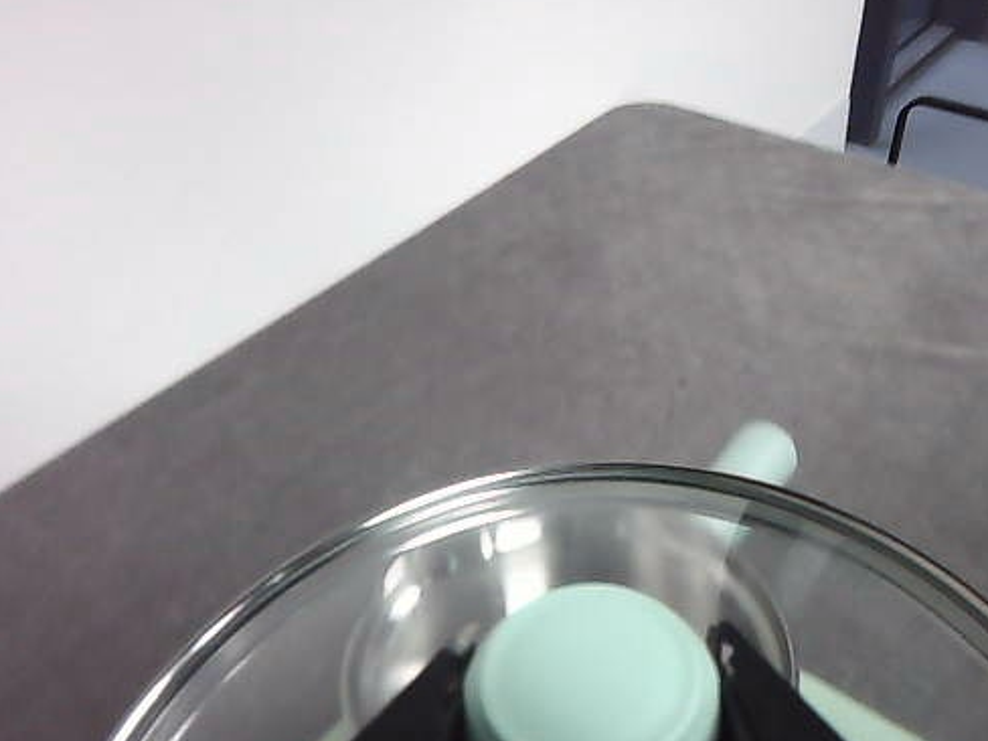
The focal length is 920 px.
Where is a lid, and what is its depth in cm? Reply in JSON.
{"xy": [912, 667], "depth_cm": 16.6}
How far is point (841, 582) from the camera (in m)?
0.17
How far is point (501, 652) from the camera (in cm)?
10.6
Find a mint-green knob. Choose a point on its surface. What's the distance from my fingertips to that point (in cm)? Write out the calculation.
Where the fingertips would meet: at (599, 661), depth ≈ 12.3 cm
Mint-green knob: at (592, 691), depth ≈ 10.3 cm
Ahead = object depth - fingertip depth = 10.3 - 12.3 = -2.0 cm
Right of the fingertips ≈ -0.1 cm
Down from the fingertips ≈ -0.1 cm
Straight-line distance = √(ahead² + right² + down²) = √((-2.0)² + (-0.1)² + (-0.1)²) = 2.0 cm
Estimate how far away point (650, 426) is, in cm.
59.9
